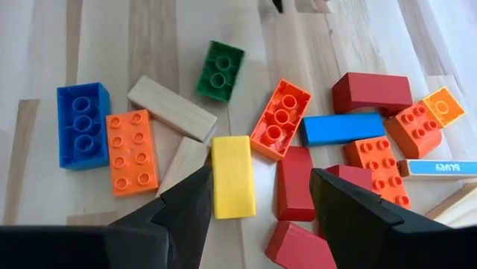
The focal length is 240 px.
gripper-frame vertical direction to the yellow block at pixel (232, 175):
Down
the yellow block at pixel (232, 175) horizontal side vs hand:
Left
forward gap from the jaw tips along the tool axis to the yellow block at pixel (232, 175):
61 mm
